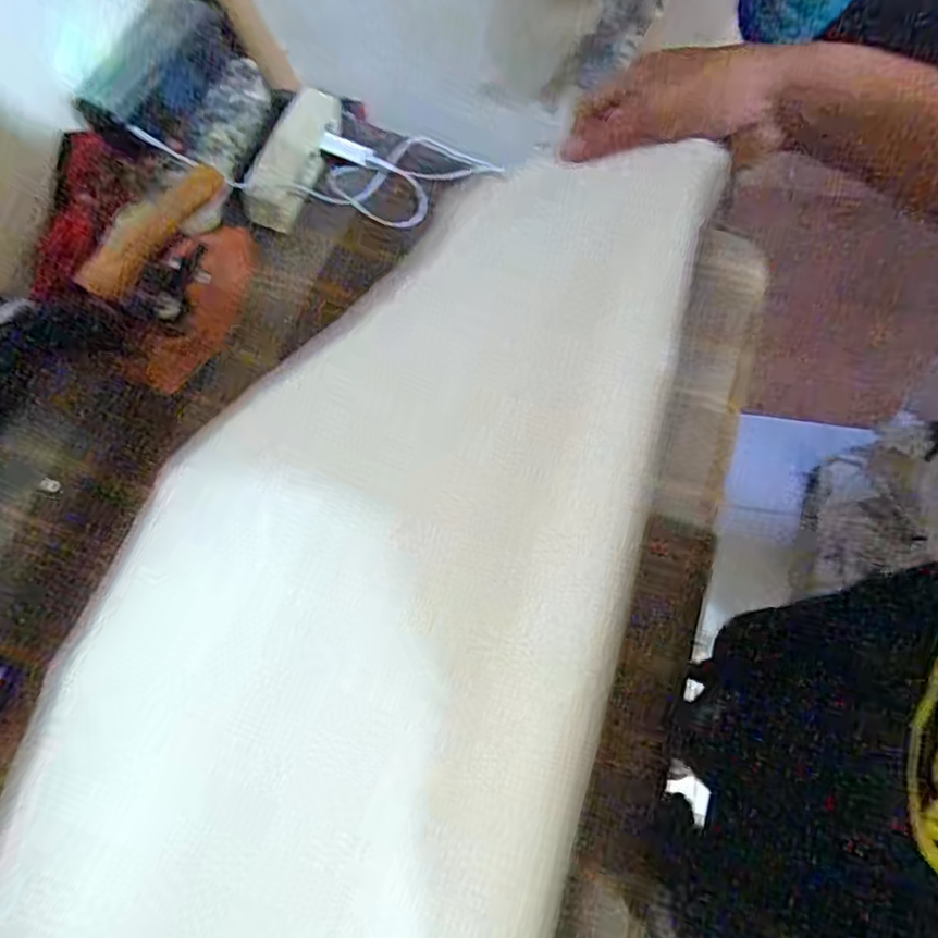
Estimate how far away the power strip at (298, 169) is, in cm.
76.9
